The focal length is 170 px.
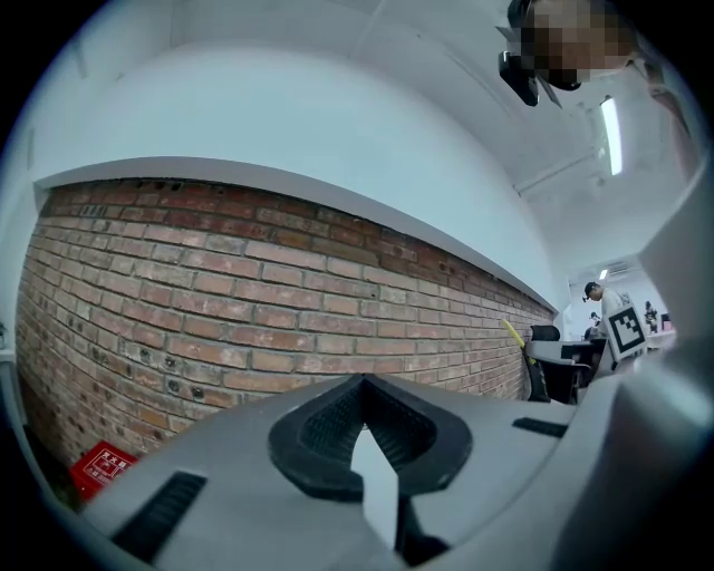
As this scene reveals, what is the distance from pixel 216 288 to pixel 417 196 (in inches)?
26.49

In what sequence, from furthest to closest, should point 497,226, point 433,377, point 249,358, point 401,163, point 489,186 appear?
point 489,186, point 497,226, point 433,377, point 401,163, point 249,358

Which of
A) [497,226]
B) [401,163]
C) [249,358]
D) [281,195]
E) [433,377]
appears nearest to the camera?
[249,358]

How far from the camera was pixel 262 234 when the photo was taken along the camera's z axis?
0.437 meters

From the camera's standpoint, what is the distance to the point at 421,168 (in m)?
0.574

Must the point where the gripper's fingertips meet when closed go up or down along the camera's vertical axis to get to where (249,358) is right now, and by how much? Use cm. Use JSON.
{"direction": "down", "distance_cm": 12.9}

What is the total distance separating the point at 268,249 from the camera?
438 millimetres

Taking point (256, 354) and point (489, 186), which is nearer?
point (256, 354)

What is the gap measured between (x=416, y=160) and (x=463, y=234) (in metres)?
0.365

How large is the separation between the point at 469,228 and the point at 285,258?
0.731 meters

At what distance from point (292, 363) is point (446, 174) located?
0.982 meters

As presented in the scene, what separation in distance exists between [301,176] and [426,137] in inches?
31.15

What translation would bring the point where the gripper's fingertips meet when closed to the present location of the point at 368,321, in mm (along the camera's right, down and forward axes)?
(23, 55, 409)

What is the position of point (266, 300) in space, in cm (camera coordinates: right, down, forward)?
(-24.5, 3.5, 41.2)

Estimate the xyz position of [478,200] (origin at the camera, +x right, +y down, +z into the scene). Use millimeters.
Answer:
(657, -481, 753)

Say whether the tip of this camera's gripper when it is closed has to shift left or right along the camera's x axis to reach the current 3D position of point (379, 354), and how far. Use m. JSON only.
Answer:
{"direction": "right", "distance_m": 0.059}

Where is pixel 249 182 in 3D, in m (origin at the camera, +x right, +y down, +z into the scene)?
(-0.305, -0.294, 0.376)

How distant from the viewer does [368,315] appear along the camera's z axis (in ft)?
1.717

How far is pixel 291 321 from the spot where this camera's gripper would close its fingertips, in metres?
0.373

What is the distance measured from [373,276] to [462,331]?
51.4 centimetres

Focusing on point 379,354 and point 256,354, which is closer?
point 256,354

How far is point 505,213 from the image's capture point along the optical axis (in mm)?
960

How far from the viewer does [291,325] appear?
42.8cm

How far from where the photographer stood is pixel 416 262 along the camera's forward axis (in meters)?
0.647

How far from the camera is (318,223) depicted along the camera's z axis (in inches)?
20.14

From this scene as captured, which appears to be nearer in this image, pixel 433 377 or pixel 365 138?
pixel 365 138

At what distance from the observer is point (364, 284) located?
0.537 m
